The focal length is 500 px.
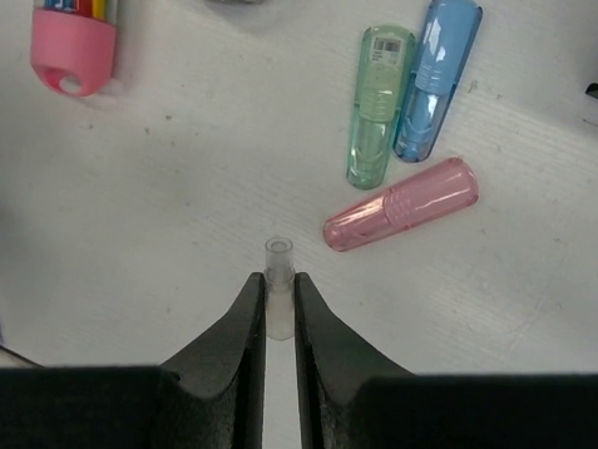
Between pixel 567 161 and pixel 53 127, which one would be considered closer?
pixel 567 161

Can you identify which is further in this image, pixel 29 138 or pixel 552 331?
pixel 29 138

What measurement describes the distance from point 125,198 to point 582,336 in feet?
0.90

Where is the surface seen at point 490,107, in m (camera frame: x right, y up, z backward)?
(0.101, 0.062, -0.262)

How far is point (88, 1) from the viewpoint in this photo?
24.9 cm

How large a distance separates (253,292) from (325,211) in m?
0.16

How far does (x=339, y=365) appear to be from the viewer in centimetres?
8.2

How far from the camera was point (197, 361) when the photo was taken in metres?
0.08

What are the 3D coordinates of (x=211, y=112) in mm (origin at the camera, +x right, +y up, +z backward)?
(-51, 65, -283)

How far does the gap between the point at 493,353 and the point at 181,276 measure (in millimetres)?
188

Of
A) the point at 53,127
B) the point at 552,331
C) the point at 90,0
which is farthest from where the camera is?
the point at 53,127

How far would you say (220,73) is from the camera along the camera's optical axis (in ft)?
0.91

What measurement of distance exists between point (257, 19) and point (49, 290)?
0.702ft

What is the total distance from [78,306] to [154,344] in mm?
56

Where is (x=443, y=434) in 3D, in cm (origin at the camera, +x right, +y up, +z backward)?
(0.9, -1.4, -3.2)

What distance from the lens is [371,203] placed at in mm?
269

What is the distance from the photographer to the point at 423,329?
0.937ft

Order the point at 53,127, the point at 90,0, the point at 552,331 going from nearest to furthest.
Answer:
the point at 90,0 → the point at 552,331 → the point at 53,127

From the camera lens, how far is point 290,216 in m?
0.29

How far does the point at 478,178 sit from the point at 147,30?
0.671ft

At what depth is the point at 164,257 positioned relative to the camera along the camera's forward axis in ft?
0.98

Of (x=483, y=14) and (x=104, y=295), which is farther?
(x=104, y=295)

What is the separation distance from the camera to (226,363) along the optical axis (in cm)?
8.4
